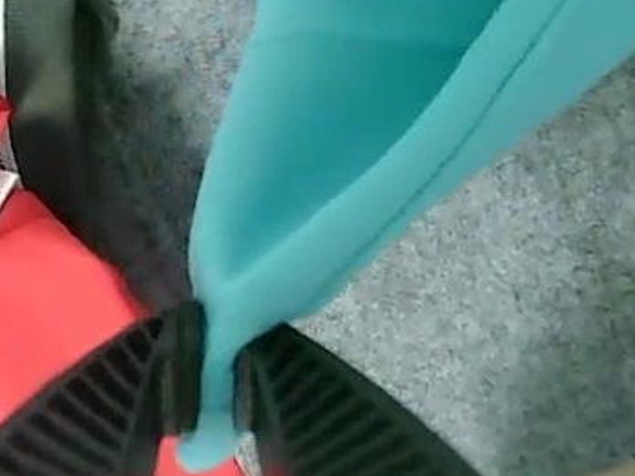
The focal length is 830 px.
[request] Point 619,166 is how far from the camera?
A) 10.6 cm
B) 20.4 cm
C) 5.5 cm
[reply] B
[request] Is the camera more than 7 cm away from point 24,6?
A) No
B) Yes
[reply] B
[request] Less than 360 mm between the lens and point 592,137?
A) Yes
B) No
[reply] A
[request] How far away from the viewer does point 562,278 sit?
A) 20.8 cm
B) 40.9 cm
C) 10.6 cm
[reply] A
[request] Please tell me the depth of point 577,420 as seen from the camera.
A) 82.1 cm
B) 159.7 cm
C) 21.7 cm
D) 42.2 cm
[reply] C
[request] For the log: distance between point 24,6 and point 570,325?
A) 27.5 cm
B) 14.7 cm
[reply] B
